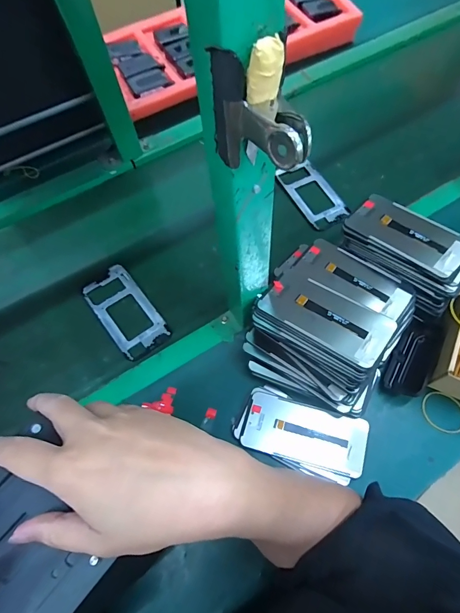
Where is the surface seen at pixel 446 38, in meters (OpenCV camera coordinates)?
(0.575, -0.702, 0.968)

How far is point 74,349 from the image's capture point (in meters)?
0.535

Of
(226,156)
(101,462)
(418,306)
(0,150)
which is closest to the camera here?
(101,462)

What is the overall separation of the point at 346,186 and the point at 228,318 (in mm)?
335

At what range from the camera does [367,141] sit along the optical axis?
711mm

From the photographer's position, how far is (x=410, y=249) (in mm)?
455

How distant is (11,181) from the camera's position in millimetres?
693

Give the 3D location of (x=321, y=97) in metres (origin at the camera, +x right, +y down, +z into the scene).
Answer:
(0.197, -0.440, 0.786)

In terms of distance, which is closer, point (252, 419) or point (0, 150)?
point (252, 419)

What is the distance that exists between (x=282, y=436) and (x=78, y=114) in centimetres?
63.8

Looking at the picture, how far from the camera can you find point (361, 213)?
50.2cm

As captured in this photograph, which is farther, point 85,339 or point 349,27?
point 349,27

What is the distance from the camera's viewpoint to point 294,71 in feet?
2.615

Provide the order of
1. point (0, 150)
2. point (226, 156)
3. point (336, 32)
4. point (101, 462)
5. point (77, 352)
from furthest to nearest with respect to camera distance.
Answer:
1. point (336, 32)
2. point (0, 150)
3. point (77, 352)
4. point (226, 156)
5. point (101, 462)

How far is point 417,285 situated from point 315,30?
2.100 feet

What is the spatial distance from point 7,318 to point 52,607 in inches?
18.04

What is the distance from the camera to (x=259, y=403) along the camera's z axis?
1.518 feet

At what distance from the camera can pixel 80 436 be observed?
21.7 centimetres

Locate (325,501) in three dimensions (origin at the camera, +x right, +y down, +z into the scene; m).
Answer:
(0.081, 0.164, 0.281)

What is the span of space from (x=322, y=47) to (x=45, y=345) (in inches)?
32.19

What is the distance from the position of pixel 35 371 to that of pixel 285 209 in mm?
473

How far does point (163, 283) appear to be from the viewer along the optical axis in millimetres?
593

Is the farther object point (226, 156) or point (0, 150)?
point (0, 150)
